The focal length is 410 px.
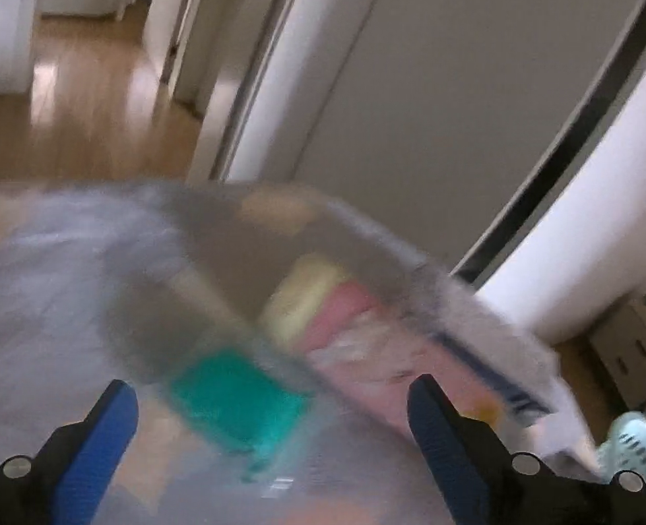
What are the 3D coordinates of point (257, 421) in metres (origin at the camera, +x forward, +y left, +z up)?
(0.167, 0.028, -0.070)

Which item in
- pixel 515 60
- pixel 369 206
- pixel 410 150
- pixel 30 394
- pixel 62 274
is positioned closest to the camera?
pixel 30 394

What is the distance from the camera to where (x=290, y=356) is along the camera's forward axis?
0.21m

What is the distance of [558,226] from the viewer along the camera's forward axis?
0.61 meters

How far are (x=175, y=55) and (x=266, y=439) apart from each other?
2335 mm

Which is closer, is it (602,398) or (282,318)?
(282,318)

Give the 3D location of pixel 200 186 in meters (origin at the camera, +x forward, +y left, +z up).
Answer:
(0.262, 0.082, 0.052)

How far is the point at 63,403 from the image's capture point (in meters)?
0.14

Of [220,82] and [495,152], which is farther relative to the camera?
[220,82]

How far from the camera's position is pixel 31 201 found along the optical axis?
190mm

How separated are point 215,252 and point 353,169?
70.2 cm

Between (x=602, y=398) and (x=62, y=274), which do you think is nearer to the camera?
(x=62, y=274)

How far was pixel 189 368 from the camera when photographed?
0.18m

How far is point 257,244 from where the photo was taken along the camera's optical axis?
9.89 inches

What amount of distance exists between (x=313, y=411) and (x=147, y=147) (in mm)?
1713

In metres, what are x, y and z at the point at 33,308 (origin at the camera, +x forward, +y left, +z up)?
(0.155, 0.136, -0.021)

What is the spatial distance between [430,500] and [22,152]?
175.0 cm

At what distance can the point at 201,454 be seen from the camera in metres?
0.15

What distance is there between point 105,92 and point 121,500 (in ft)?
7.33

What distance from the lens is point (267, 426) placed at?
169mm

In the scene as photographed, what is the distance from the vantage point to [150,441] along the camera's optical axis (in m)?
0.15

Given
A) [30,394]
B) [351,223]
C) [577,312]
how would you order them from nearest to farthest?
[30,394], [351,223], [577,312]

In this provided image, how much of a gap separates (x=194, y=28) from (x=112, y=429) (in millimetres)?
2061
